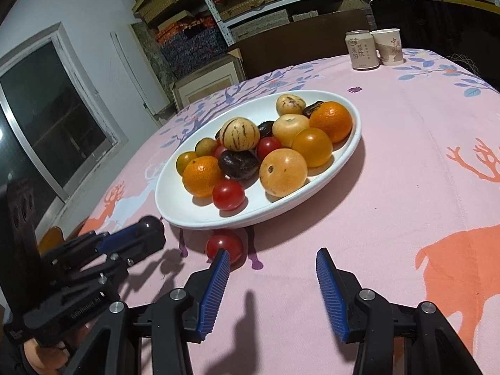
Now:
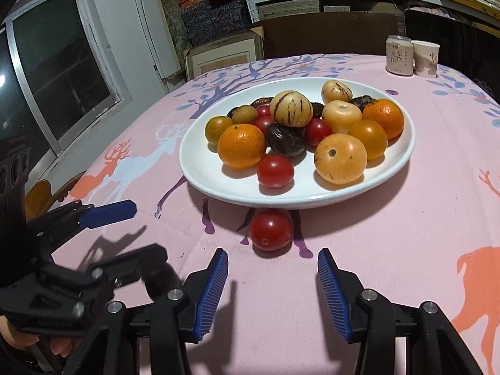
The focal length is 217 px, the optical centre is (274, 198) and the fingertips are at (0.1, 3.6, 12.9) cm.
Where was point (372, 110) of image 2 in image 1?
[315, 117]
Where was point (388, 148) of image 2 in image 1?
[339, 149]
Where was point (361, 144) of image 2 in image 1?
[298, 154]
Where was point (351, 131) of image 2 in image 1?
[293, 143]
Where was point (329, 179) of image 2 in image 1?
[272, 193]
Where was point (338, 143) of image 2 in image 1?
[275, 159]
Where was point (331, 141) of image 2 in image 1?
[269, 158]
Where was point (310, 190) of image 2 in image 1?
[257, 206]
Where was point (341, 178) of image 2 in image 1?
[282, 191]
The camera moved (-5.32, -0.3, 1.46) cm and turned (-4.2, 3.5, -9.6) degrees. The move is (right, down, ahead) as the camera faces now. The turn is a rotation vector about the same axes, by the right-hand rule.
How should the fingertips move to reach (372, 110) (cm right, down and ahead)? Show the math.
Match in image 1: (315, 117)
Lens distortion: too large to triangulate
Estimated depth ≈ 18.6 cm
Right of the camera ≈ 9.7 cm
Down from the camera ≈ -8.7 cm
Offset = (right, down, depth) - fingertips = (9.7, -8.7, 18.6) - (0.1, 3.6, 12.9) = (9.6, -12.3, 5.7) cm
Between the fingers? no
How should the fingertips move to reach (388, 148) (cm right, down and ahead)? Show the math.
Match in image 1: (339, 149)
Lens distortion: too large to triangulate
Estimated depth ≈ 19.1 cm
Right of the camera ≈ 11.5 cm
Down from the camera ≈ -5.0 cm
Offset = (right, down, depth) - fingertips = (11.5, -5.0, 19.1) - (0.1, 3.6, 12.9) = (11.4, -8.6, 6.2) cm
Between the fingers? no
